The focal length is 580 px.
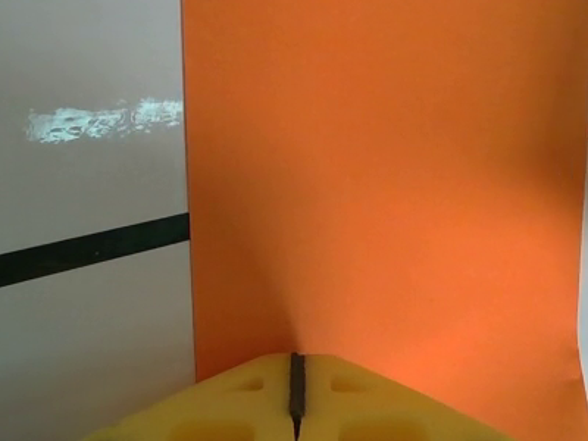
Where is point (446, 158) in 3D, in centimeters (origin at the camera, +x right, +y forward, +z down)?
(2.8, 10.9, -1.2)

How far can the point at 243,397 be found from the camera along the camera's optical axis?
78mm

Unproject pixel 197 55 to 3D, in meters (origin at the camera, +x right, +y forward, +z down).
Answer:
(-0.013, 0.079, -0.023)

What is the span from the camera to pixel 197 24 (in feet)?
0.256

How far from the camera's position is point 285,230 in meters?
0.092

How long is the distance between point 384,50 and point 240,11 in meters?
0.028

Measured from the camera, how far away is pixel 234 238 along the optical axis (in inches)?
3.43

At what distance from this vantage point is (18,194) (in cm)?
7.0

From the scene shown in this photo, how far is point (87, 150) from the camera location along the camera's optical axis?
0.073 m

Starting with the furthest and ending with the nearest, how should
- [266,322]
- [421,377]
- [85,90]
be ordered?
[421,377] > [266,322] > [85,90]

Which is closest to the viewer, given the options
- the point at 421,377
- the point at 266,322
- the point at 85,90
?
the point at 85,90

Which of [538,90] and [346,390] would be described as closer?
[346,390]

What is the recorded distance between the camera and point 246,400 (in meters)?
0.077

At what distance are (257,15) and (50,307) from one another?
0.161 feet

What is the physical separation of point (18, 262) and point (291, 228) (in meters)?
0.040

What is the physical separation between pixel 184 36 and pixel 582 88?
0.316ft

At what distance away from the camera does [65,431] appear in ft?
0.258

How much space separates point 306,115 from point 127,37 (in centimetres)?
3.0

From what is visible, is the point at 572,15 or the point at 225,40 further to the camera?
the point at 572,15

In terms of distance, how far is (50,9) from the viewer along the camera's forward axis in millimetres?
68

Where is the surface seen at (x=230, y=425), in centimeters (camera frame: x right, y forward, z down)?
(-0.8, 7.3, 2.5)

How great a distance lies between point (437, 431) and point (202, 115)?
0.165ft
